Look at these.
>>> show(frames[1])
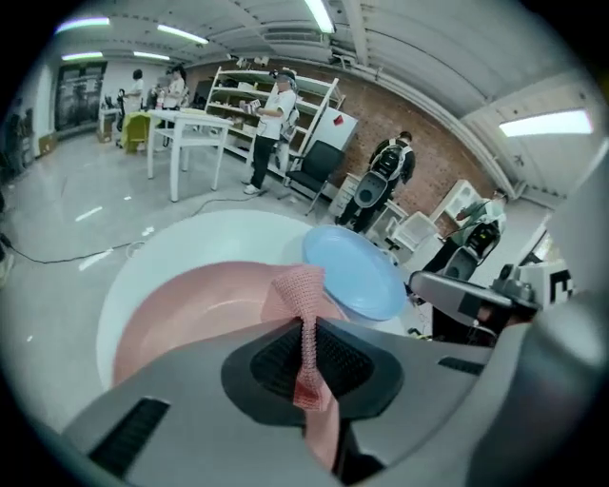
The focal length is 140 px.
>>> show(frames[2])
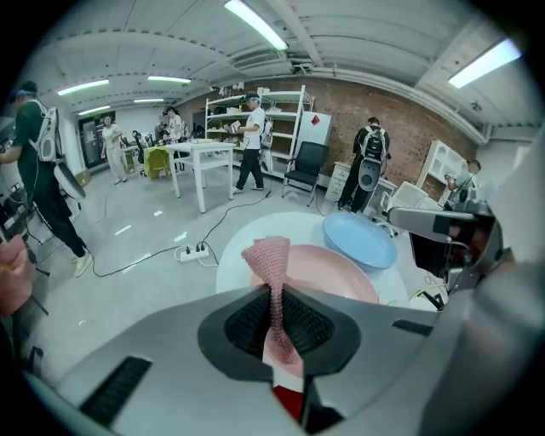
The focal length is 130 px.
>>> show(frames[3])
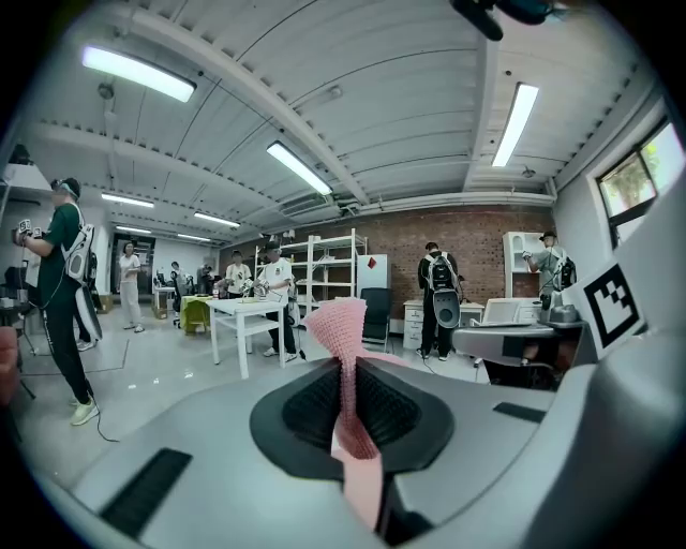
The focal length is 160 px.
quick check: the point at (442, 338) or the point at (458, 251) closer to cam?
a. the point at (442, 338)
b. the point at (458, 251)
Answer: a
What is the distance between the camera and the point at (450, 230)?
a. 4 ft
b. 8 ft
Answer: b
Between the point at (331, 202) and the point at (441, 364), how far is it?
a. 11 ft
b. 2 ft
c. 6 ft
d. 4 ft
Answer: a
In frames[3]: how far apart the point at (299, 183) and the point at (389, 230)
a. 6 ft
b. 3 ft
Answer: a
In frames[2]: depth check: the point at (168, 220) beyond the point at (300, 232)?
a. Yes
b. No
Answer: a
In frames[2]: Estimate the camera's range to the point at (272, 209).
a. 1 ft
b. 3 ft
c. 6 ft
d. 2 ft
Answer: c
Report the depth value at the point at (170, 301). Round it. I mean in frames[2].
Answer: 2 ft
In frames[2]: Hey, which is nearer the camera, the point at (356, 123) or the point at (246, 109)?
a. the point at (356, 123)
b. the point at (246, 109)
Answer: a
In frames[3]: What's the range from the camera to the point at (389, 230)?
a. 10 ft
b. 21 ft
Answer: a
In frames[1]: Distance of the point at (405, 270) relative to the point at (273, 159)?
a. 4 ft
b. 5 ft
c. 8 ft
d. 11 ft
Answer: d
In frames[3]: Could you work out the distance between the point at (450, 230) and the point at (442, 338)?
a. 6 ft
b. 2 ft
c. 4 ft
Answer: a
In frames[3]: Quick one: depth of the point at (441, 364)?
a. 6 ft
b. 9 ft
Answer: a
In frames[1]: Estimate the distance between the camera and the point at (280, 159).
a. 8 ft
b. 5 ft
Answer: b
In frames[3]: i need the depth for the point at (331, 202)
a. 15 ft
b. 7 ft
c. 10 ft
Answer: c
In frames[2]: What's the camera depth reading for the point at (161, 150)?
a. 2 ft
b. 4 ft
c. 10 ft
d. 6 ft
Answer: d
